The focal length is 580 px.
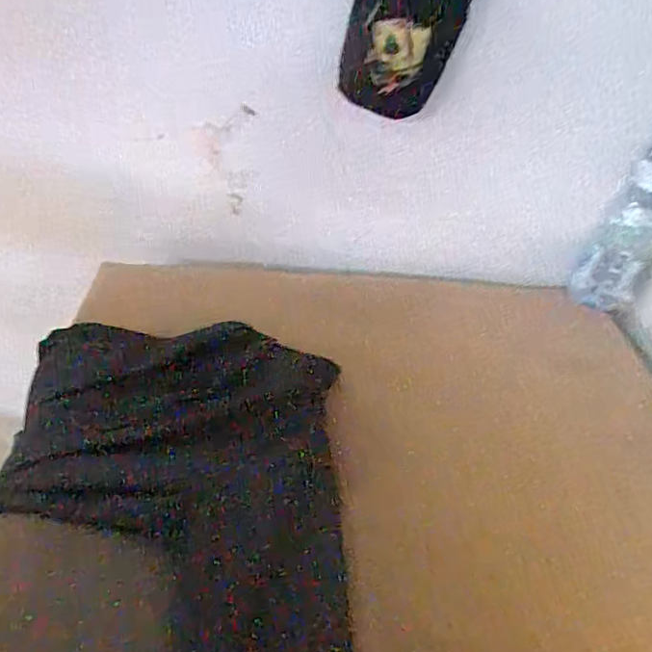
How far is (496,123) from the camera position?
95.1cm

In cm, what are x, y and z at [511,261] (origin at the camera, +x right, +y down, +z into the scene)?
(31.8, -10.9, 106.4)

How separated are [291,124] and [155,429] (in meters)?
0.55

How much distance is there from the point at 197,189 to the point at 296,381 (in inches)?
18.49

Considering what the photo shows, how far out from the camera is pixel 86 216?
1071 mm

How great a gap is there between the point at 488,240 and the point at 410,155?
20.9 centimetres

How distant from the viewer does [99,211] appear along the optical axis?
3.450ft

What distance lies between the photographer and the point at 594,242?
1.00 metres

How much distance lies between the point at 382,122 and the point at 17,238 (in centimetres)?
80.9

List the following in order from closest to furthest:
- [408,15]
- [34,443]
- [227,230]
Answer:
[34,443] → [408,15] → [227,230]

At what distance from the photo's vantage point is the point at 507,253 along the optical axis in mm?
1060

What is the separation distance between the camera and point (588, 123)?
930 millimetres

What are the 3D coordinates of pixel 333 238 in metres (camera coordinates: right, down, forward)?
(0.010, -0.160, 1.099)

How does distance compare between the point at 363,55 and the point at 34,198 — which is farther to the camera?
the point at 34,198

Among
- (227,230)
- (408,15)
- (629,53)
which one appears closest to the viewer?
(408,15)

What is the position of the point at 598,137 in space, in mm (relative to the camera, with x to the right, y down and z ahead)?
(397, -276, 933)

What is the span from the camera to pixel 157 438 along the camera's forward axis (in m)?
0.66

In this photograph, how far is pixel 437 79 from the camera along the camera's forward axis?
865 mm

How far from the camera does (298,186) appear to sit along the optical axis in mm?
1041

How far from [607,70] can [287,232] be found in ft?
1.77

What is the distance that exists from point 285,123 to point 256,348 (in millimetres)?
405

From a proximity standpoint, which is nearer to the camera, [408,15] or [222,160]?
[408,15]

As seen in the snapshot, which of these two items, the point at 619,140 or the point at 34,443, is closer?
the point at 34,443
